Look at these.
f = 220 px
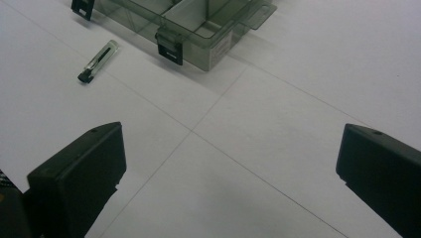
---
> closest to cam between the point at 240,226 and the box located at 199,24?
the point at 240,226
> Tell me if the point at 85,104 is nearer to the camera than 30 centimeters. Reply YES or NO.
YES
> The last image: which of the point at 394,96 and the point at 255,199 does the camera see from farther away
the point at 394,96
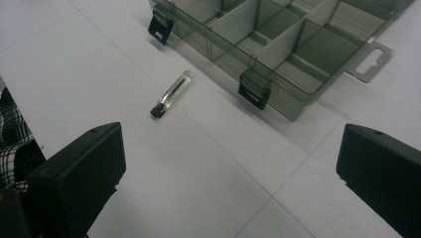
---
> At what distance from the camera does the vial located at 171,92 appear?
19.0 centimeters
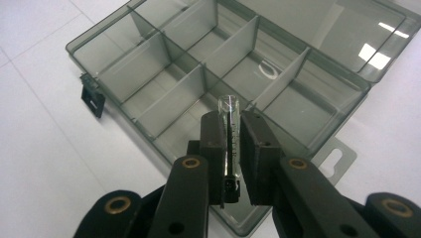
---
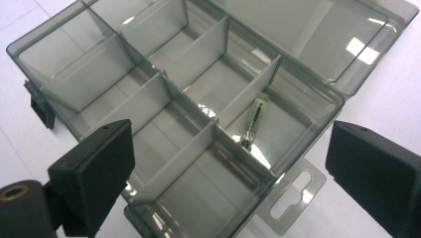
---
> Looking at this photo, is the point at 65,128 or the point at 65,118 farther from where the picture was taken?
the point at 65,128
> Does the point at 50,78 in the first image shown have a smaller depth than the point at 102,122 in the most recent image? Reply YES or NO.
NO
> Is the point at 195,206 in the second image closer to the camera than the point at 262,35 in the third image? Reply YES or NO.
YES
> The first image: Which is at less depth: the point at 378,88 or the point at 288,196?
the point at 288,196
